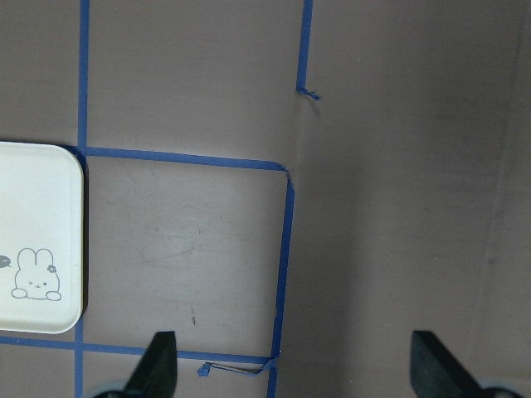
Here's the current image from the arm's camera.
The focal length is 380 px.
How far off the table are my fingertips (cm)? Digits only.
29.1
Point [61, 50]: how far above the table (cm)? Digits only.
0.0
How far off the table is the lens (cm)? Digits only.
44.2
